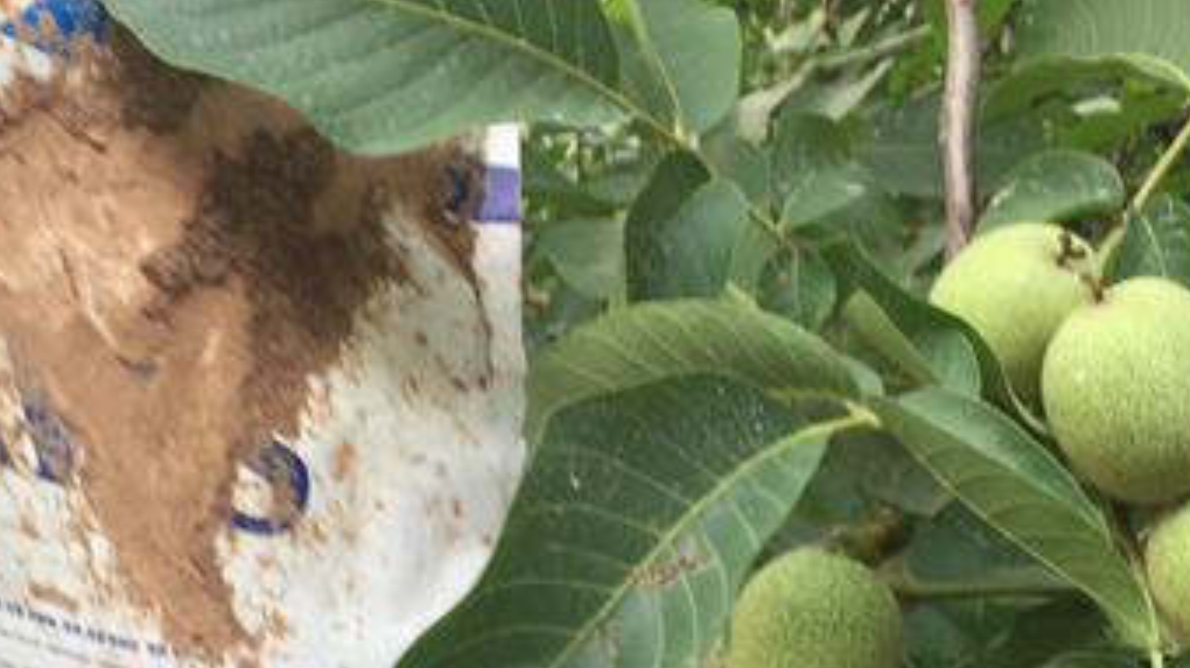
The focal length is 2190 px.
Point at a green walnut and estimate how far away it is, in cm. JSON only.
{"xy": [1149, 393], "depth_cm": 46.0}
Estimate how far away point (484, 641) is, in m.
0.386
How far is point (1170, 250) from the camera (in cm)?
50.4
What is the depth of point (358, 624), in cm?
43.4
